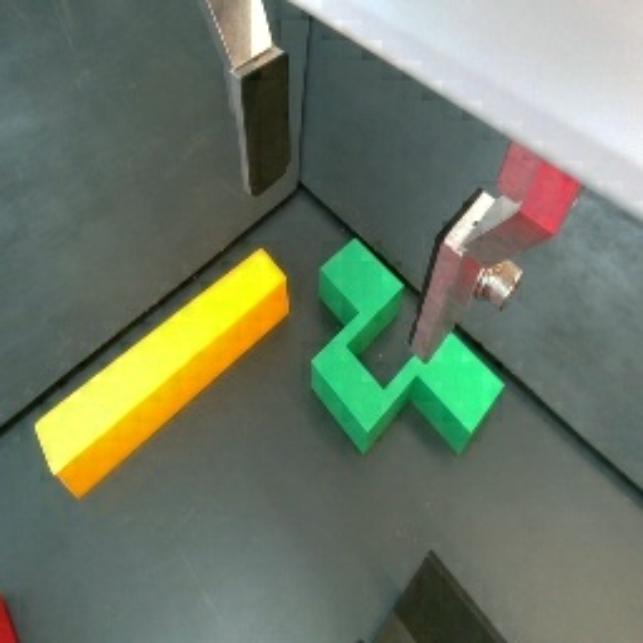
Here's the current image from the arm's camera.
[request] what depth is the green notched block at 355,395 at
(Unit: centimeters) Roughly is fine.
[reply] Approximately 29 cm.
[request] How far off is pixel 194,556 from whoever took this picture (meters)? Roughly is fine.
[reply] Approximately 0.27 m.
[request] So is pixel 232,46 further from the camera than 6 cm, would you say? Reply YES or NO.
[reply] YES.
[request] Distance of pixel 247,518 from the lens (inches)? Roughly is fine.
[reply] Approximately 11 in.
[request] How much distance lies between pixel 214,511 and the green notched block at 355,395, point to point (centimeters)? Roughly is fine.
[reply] Approximately 12 cm.
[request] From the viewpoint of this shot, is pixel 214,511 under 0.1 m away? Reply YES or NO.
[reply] NO.
